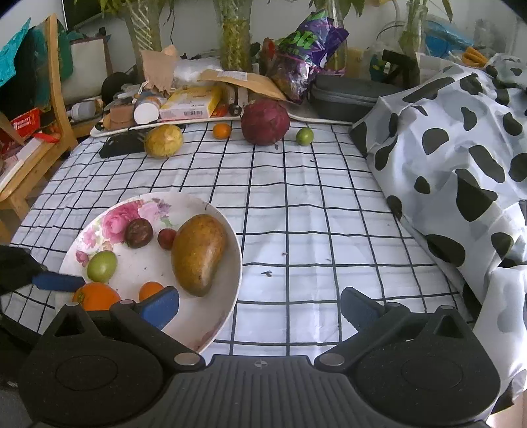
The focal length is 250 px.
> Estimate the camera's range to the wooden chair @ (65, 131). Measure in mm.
Approx. 652 mm.
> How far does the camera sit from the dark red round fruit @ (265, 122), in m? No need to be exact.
Approx. 0.33 m.
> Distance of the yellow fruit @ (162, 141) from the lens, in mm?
Approx. 336 mm.
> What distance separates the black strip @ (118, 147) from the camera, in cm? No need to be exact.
Approx. 39 cm.
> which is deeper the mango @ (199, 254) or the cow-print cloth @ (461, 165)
The cow-print cloth.
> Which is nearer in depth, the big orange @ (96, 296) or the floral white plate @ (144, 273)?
The big orange.
